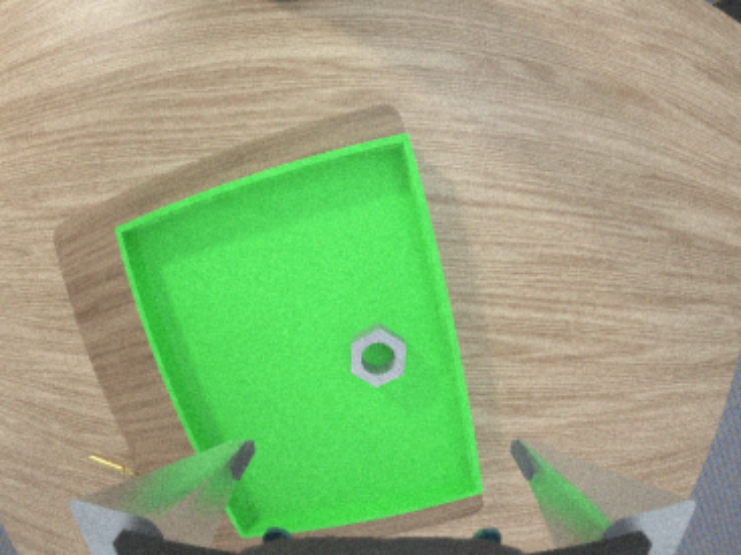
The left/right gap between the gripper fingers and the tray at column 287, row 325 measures 60 millimetres left.
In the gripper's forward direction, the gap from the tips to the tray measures 127 millimetres.
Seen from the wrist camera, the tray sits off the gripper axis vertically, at 12 millimetres up.
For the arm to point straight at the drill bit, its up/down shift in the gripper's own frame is 109 millimetres down.
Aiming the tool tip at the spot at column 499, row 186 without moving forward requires 74 millimetres right and 101 millimetres up.
